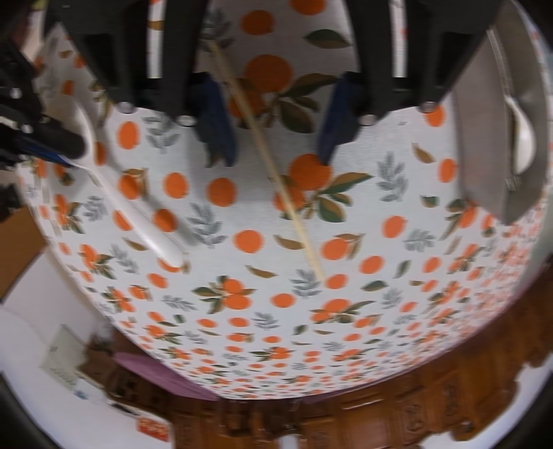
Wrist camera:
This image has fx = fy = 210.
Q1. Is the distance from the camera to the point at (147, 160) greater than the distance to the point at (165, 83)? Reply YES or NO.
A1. YES

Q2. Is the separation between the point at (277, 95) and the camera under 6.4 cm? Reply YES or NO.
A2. NO

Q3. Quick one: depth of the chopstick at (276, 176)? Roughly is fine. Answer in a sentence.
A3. Along the camera's viewing axis, the chopstick at (276, 176) is 13 cm out.

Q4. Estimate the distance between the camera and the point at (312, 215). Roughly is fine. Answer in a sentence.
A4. In camera coordinates, the point at (312, 215) has a depth of 15 cm.

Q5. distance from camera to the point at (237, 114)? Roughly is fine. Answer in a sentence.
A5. The depth at the point at (237, 114) is 12 cm.

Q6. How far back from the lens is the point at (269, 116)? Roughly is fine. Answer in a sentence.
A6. From the lens, the point at (269, 116) is about 12 cm away.

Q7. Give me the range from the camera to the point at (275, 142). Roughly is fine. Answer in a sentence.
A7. From where the picture was taken, the point at (275, 142) is about 12 cm away.

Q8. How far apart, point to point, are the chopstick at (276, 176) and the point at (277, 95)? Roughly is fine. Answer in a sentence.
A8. The straight-line distance between the chopstick at (276, 176) and the point at (277, 95) is 5 cm.

